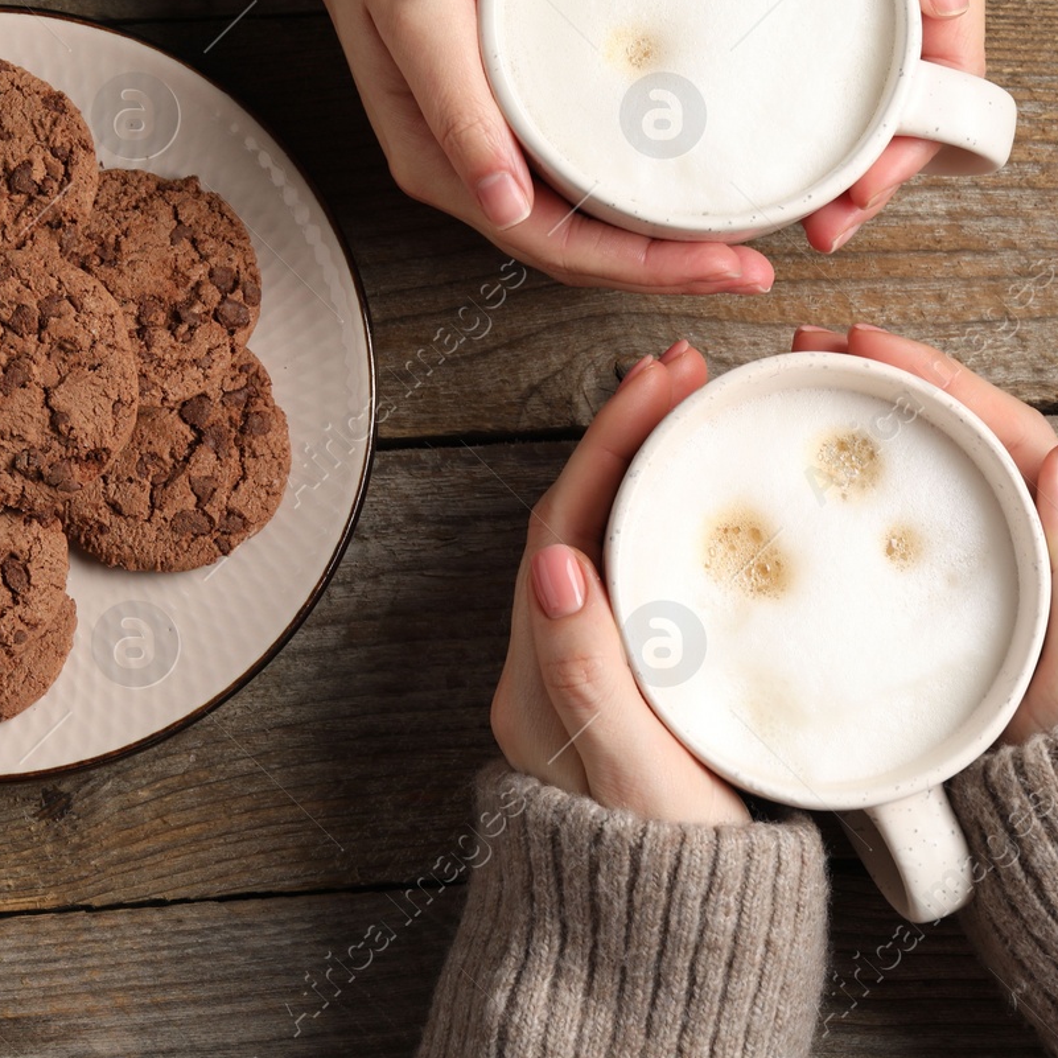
Is it the case that the white ceramic mug at [910, 789] is closer to the camera than the white ceramic plate?
Answer:
yes
distance camera the cappuccino in mug at [834, 599]
Use mm. Digits only.
Answer:
360
Depth of the point at [663, 160] from the viewer (mm)? Digits only.
Answer:
349
What is the direct line distance between the point at [663, 160] and the cappuccino in mug at [834, 599] (mm)? Digits only.
Answer:
104
i need the depth for the point at [258, 385]
Use mm. Digits only.
Answer:
422
